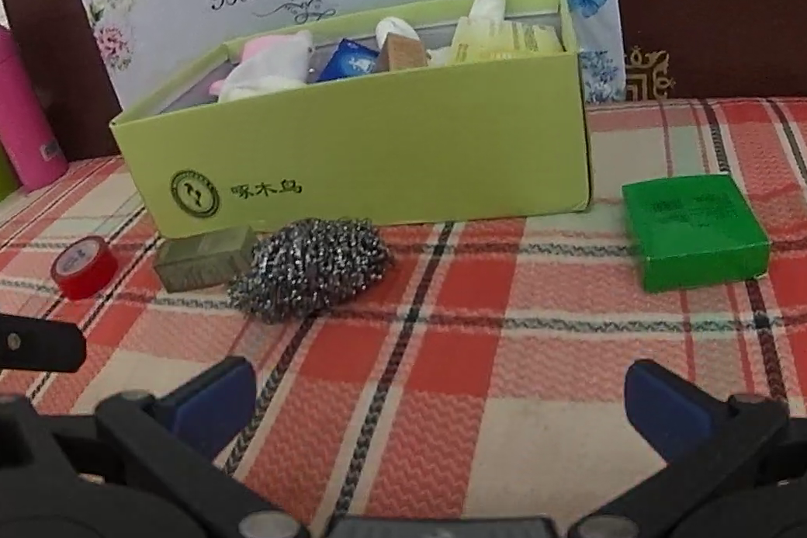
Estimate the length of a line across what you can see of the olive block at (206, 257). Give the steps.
True span ≈ 2.9 cm
Edge pixels: (202, 234), (212, 286)
Span in pixels = √((212 − 202)² + (286 − 234)²) = 53 px
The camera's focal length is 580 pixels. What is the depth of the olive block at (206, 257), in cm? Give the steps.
Depth = focal length × true span ÷ span in pixels = 580 × 2.9 ÷ 53 = 31.7 cm
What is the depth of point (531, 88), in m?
0.260
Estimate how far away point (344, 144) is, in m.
0.294
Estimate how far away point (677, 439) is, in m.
0.100
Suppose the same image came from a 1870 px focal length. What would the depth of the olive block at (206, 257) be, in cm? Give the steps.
Depth = focal length × true span ÷ span in pixels = 1870 × 2.9 ÷ 53 = 102.3 cm
